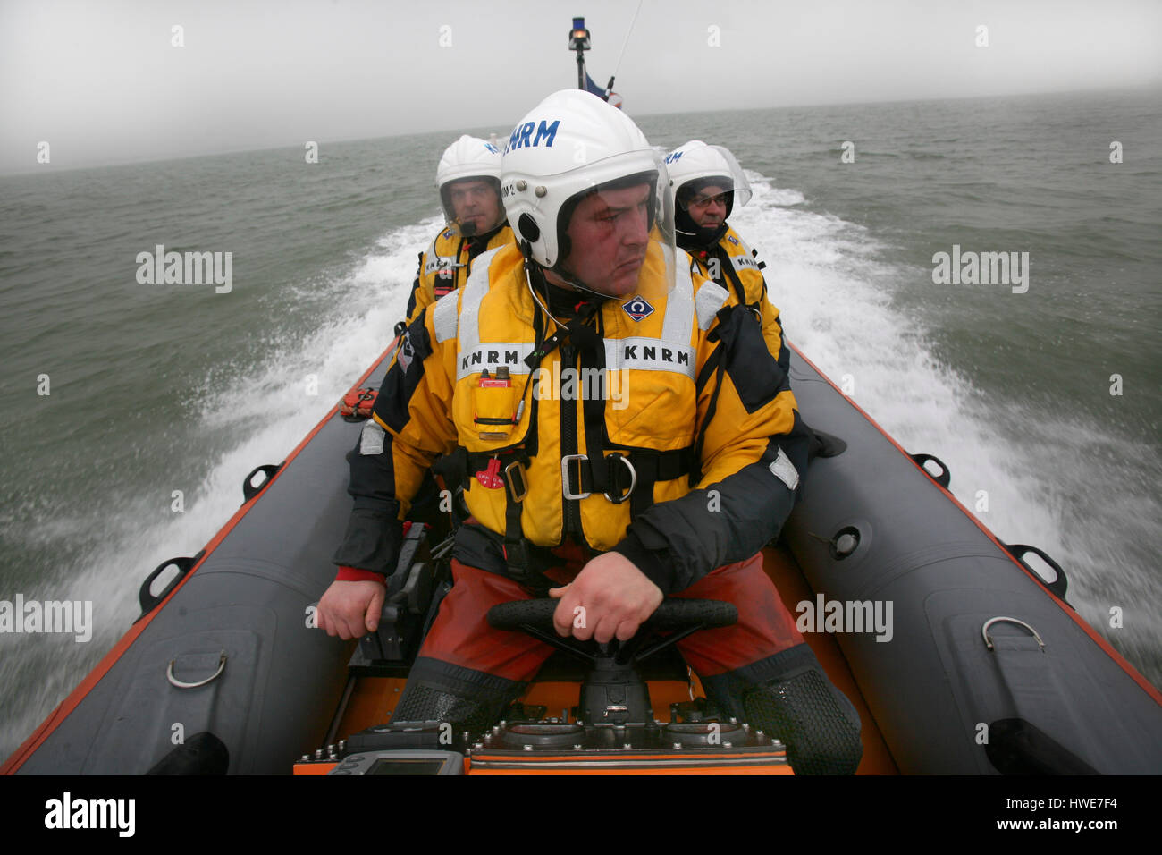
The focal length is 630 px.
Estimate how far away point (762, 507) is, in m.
0.93
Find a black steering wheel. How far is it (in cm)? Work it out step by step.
Pixel: (627, 650)
Opposite edges: (491, 625), (736, 620)
Apparent size = sqrt((736 - 491)**2 + (625 - 620)**2) = 245 px
Real size ~ 35.8 cm
Distance = focal length * real size / apparent size = 630 * 35.8 / 245 = 92.1 cm
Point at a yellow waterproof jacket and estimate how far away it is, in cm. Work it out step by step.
Pixel: (582, 418)
Opposite edges: (373, 418), (802, 435)
Apparent size = sqrt((802 - 373)**2 + (435 - 418)**2) = 429 px
Real size ~ 67.1 cm
Distance = focal length * real size / apparent size = 630 * 67.1 / 429 = 98.5 cm
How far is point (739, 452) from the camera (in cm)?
96.0
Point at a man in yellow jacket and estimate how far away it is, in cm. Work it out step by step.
Pixel: (592, 448)
Opposite edges: (526, 118), (796, 769)
Apparent size = sqrt((796 - 526)**2 + (769 - 118)**2) = 705 px
Real size ~ 110.5 cm
Distance = focal length * real size / apparent size = 630 * 110.5 / 705 = 98.7 cm
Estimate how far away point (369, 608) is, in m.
1.05
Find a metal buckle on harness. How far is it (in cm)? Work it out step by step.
Pixel: (604, 460)
Opposite edges: (561, 474), (637, 479)
Apparent size = sqrt((637 - 561)**2 + (479 - 474)**2) = 76 px
Real size ~ 11.5 cm
Distance = focal length * real size / apparent size = 630 * 11.5 / 76 = 95.3 cm
